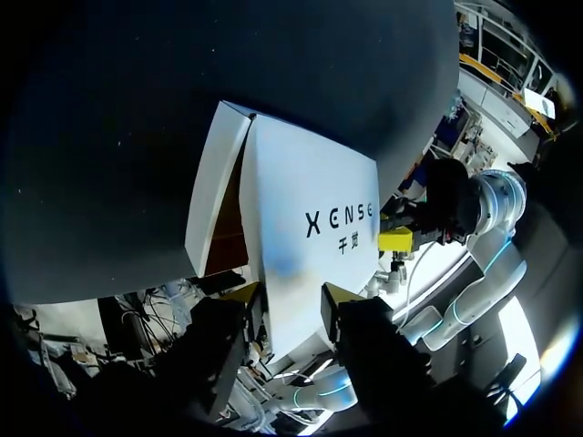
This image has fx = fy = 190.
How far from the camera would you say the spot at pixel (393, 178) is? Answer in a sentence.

It's roughly 50.2 cm from the lens.

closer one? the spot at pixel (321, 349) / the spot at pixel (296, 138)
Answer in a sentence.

The spot at pixel (296, 138) is closest.

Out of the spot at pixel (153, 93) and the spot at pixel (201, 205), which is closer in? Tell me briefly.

The spot at pixel (153, 93), it seems.

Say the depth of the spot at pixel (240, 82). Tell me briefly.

Roughly 10.3 cm from the viewpoint.

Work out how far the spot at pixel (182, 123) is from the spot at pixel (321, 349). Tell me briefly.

Best guess: 661.9 cm.

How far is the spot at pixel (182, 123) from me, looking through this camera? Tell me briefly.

Around 9.8 cm.

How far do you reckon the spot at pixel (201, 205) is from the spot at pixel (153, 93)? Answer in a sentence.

My estimate is 8.7 cm.

